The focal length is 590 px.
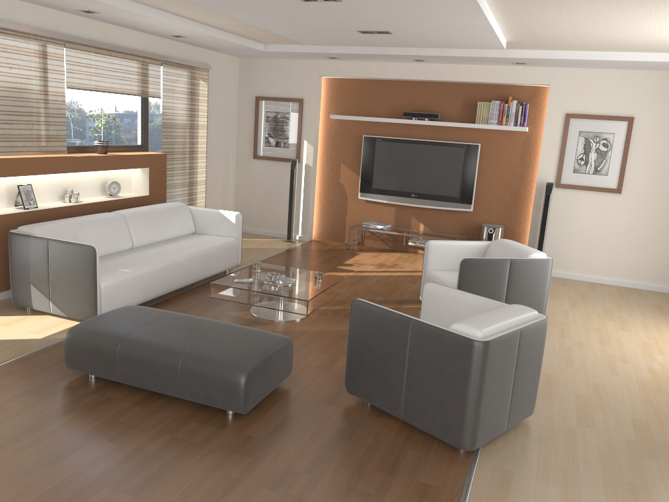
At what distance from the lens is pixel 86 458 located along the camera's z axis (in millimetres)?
2848

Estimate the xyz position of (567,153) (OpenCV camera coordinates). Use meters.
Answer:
(2.81, -1.18, 7.06)

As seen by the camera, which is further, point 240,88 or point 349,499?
point 240,88

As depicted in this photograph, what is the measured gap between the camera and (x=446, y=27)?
4.82m

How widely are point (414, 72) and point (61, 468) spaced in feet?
20.5

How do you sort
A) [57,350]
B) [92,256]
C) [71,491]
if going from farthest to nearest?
[92,256], [57,350], [71,491]

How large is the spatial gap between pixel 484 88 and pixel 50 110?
16.6ft

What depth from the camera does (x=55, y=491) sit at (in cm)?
259

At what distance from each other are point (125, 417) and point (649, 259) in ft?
20.3

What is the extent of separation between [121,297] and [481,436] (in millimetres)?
3039

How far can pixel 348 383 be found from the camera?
3.62 metres

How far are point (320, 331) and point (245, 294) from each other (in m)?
0.75

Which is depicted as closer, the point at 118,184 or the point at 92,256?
the point at 92,256

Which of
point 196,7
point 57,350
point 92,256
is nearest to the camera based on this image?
point 57,350

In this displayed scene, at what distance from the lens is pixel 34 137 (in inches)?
207

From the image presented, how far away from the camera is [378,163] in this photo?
808 centimetres

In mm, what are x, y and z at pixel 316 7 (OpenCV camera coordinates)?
(-136, -1816, 4374)

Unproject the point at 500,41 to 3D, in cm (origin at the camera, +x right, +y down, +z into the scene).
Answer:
(151, -191, 534)

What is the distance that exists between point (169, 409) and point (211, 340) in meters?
0.46

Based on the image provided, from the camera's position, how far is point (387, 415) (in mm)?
3489

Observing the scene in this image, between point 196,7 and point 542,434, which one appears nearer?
point 542,434

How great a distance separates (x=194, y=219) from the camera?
6597mm

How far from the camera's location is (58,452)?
2886mm
